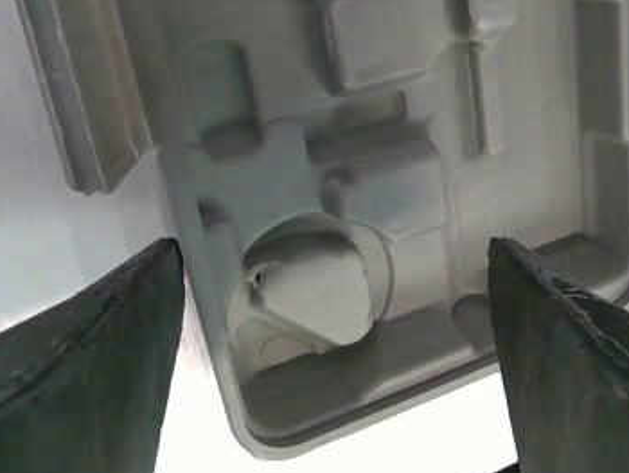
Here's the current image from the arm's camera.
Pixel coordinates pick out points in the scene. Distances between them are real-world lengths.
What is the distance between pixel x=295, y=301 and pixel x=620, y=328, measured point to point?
8.8cm
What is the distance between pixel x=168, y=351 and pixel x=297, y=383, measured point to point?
4.9cm
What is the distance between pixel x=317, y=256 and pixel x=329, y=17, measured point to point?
5.6cm
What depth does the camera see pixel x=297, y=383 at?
18.0cm
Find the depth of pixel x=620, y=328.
9.5cm
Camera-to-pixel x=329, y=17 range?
14.4cm
